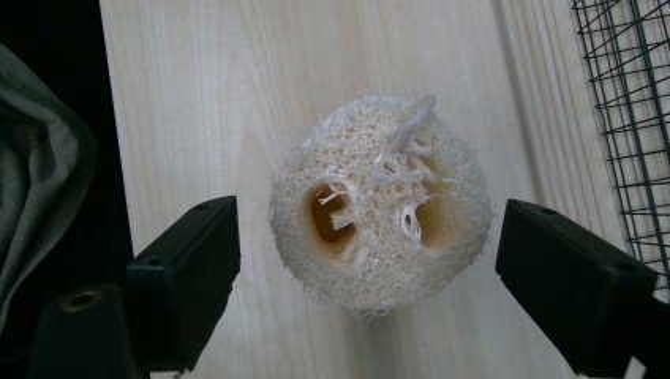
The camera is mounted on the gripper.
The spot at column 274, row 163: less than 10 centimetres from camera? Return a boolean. False
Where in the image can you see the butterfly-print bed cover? Not in frame.
